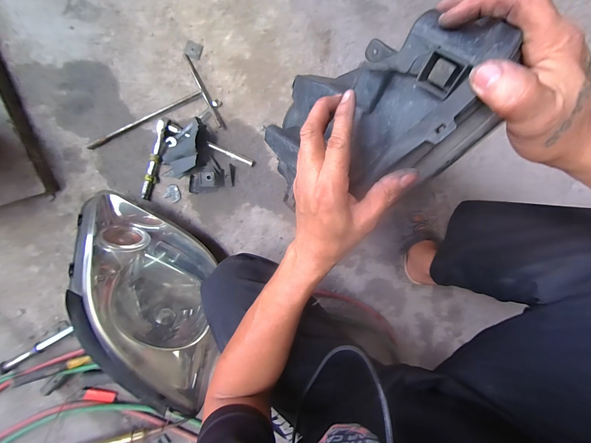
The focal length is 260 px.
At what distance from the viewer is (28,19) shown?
22.51 inches

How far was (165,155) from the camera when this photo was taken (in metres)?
0.59

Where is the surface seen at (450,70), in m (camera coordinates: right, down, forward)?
(0.113, -0.110, 0.190)

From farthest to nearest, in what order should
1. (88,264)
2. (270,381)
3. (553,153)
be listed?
(88,264), (270,381), (553,153)

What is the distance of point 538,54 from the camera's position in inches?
6.69

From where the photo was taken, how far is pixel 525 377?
0.34 metres

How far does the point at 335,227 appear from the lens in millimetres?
240

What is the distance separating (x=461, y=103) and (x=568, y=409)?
15.55 inches

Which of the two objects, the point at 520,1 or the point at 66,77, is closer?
the point at 520,1

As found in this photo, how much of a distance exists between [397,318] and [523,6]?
67.3 centimetres

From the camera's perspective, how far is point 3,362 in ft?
1.93

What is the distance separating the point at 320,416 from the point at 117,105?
29.01 inches

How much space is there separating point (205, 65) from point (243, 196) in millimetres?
311

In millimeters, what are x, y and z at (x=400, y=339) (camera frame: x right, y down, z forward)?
(280, 314, 698)

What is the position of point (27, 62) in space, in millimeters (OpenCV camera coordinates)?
(-590, -351, 576)

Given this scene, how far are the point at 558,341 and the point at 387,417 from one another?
0.818ft

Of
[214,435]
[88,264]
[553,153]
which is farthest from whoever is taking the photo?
[88,264]

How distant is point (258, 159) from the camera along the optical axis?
0.64m

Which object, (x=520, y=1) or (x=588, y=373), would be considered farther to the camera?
(x=588, y=373)

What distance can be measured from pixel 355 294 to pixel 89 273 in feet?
1.87

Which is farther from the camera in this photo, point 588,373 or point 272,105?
point 272,105

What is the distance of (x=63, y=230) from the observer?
2.016 feet

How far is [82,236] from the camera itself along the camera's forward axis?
1.573 feet
